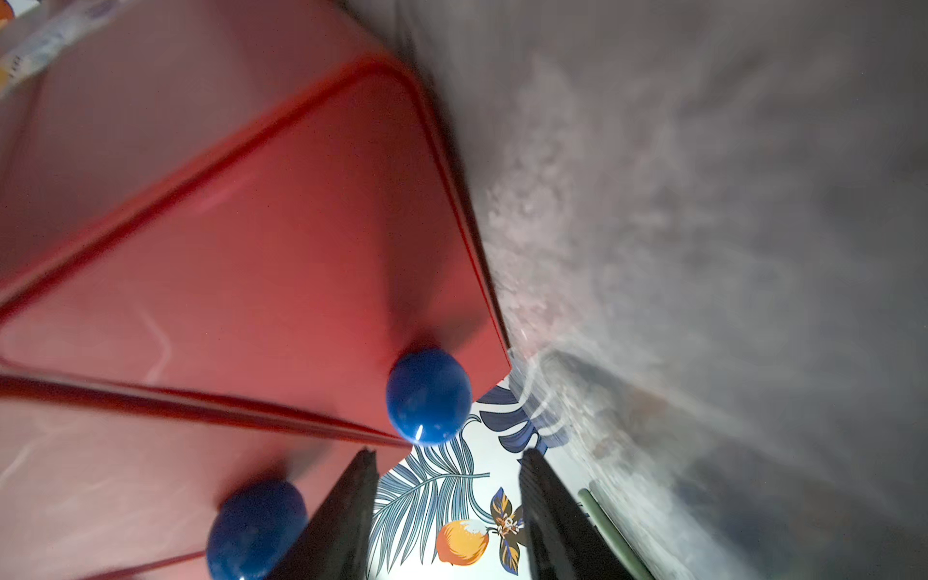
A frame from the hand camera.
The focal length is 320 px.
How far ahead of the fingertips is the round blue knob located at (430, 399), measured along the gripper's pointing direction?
Something like 13 mm.

